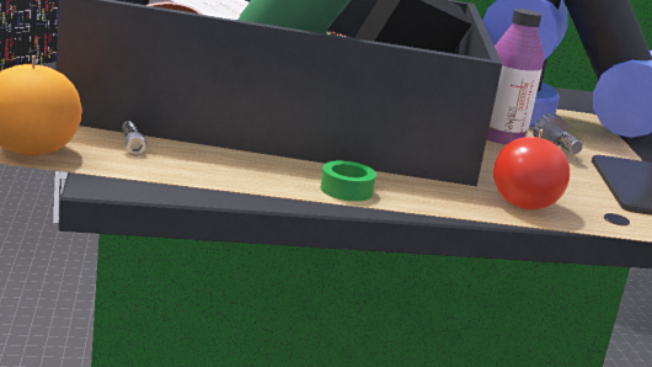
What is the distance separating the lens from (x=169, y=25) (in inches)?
33.82

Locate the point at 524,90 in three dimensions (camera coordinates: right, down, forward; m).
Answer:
(0.212, -0.099, 1.010)

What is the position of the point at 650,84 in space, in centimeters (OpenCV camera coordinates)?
(36.9, -11.3, 106.8)

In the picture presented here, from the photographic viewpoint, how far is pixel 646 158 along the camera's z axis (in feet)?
3.48

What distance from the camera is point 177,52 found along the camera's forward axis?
2.846 ft

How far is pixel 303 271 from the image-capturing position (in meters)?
1.65

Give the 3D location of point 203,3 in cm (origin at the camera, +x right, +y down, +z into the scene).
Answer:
(-12.7, -18.7, 99.5)

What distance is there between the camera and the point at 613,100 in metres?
1.09

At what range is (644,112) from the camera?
3.543 ft

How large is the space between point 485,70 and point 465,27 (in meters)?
0.20

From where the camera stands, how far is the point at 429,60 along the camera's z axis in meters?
0.86

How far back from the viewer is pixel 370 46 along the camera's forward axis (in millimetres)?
854

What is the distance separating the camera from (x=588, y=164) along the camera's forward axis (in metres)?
1.01
